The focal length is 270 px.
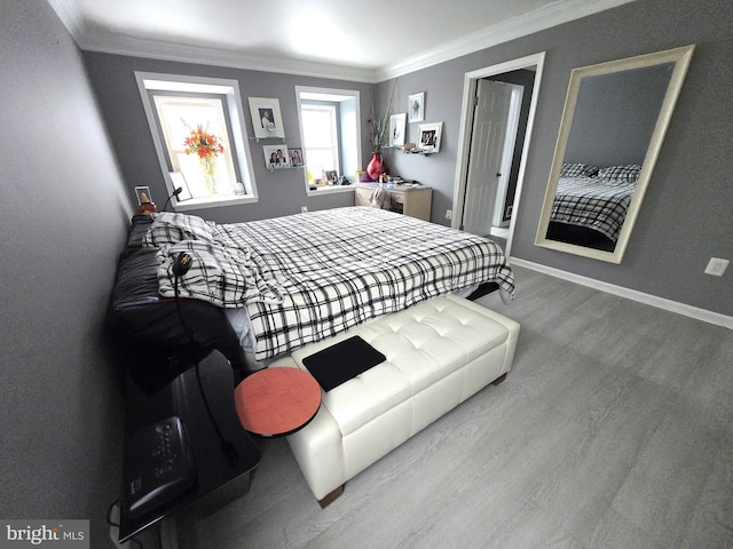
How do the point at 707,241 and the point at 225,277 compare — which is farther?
the point at 707,241

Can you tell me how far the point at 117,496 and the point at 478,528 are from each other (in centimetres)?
121

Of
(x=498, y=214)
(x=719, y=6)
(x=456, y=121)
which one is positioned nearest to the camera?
(x=719, y=6)

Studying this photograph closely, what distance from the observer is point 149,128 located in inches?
119

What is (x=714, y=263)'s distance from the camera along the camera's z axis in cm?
205

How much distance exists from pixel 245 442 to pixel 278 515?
0.55 meters

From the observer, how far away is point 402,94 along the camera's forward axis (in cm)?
397

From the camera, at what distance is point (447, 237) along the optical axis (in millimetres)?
2082

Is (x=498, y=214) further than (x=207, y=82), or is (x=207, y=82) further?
(x=498, y=214)

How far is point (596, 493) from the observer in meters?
1.13

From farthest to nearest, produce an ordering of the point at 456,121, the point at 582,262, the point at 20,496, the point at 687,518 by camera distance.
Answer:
1. the point at 456,121
2. the point at 582,262
3. the point at 687,518
4. the point at 20,496

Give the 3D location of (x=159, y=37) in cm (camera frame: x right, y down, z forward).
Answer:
(-204, -234, 271)

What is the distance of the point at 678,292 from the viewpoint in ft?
7.34

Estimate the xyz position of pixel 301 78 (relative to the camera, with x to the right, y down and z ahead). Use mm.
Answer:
(-871, -2643, 3695)

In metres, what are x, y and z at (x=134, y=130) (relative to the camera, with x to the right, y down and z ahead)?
(-2.50, -1.55, 2.96)

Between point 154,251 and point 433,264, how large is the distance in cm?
155

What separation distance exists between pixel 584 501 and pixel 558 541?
0.73ft

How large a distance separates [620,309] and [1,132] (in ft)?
11.9

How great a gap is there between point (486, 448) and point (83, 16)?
14.0 ft

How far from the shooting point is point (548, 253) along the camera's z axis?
297 centimetres

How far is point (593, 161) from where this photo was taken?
8.24 feet

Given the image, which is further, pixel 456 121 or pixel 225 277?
pixel 456 121

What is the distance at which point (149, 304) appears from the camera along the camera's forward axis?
3.33 feet
